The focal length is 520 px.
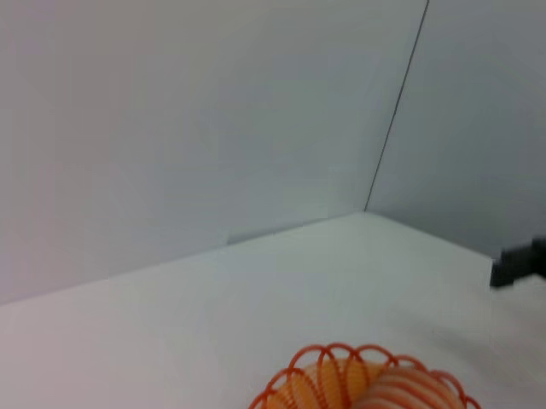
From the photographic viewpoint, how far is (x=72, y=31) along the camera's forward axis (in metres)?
0.40

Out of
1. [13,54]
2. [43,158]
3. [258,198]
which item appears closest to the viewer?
[13,54]

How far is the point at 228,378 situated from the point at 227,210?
25.7 cm

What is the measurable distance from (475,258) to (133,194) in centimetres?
54.7

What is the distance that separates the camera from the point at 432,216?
87.7 cm

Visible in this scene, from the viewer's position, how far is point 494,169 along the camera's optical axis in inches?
31.89

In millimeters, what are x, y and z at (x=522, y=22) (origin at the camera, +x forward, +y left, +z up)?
(755, -367, 266)

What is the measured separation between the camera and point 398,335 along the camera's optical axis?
51.9 centimetres

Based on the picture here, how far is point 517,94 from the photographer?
775 mm

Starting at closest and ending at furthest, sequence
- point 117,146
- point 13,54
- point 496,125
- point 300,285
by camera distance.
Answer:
1. point 13,54
2. point 117,146
3. point 300,285
4. point 496,125

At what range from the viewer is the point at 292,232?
0.75 m

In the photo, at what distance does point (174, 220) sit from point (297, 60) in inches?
9.47

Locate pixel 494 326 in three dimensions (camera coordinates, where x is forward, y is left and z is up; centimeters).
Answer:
(58.6, -25.3, -13.4)

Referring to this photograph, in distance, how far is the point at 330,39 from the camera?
2.149ft

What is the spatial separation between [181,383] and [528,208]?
0.63 metres

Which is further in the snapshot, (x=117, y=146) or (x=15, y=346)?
(x=117, y=146)

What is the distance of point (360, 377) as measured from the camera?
381 millimetres

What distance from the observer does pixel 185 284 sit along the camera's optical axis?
53.2 cm

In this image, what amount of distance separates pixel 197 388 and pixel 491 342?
0.33 metres

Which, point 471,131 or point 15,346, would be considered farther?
point 471,131

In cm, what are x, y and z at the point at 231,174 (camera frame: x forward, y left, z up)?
(60.2, 4.1, 3.8)

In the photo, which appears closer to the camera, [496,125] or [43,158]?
[43,158]

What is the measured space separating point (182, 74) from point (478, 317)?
0.42 metres
